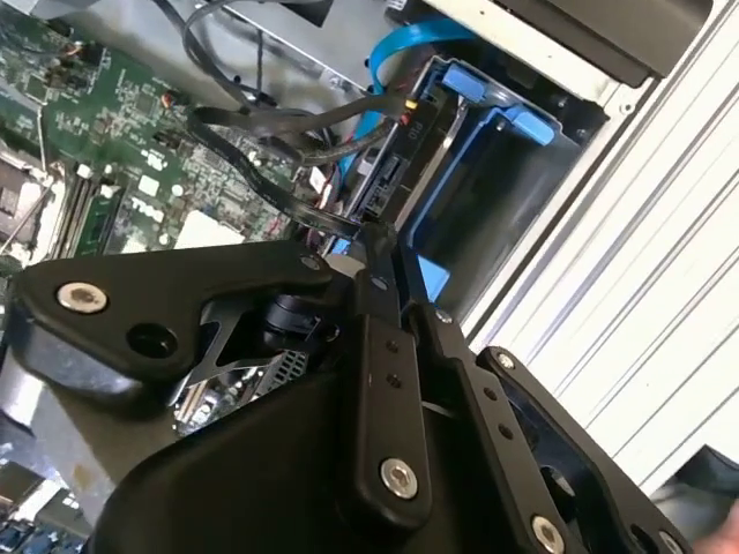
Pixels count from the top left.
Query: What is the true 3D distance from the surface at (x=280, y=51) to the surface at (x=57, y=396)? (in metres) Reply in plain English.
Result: Around 0.299 metres, point to point.
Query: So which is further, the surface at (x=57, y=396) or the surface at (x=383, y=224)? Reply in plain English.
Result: That would be the surface at (x=383, y=224).
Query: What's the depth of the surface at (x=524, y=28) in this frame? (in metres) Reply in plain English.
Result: I'd say 0.155 metres.
